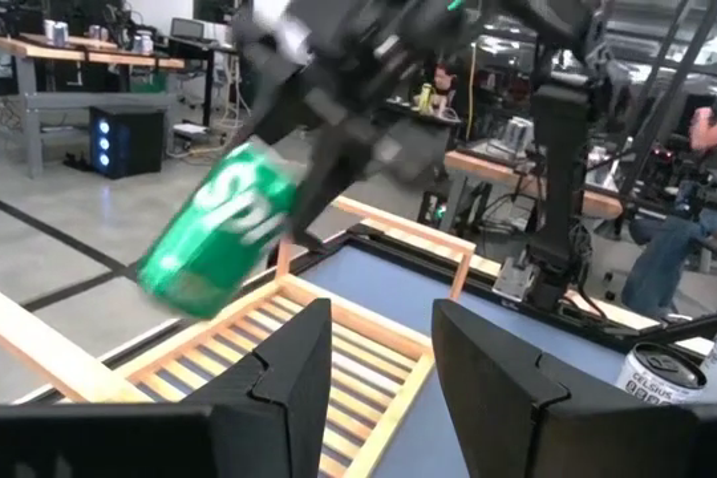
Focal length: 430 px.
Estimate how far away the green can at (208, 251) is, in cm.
26.9
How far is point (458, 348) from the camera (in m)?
0.086
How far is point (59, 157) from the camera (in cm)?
328.7
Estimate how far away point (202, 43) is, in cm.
362.1
